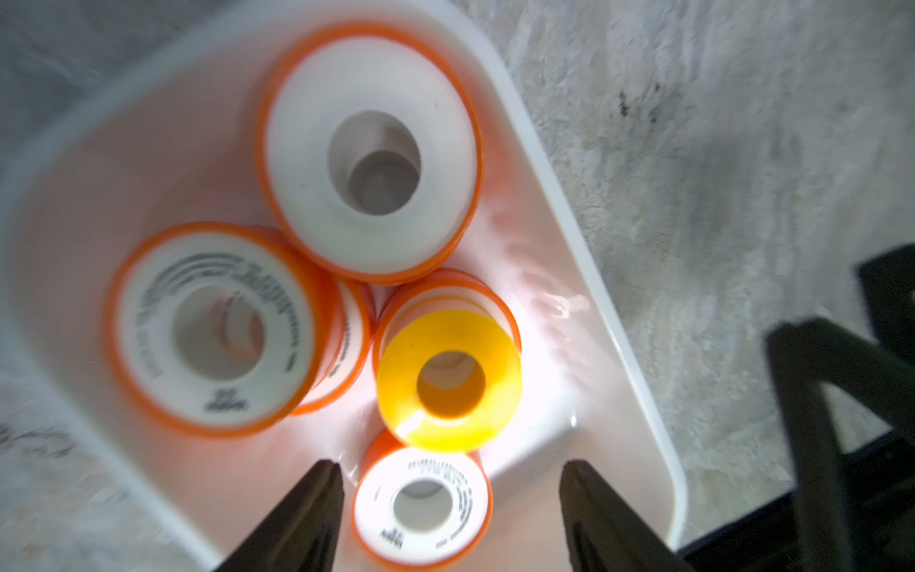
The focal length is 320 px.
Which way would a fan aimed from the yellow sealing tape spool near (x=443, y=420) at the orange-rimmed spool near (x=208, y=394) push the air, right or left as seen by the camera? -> left
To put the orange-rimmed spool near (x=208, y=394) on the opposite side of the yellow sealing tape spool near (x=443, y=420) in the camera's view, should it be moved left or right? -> right
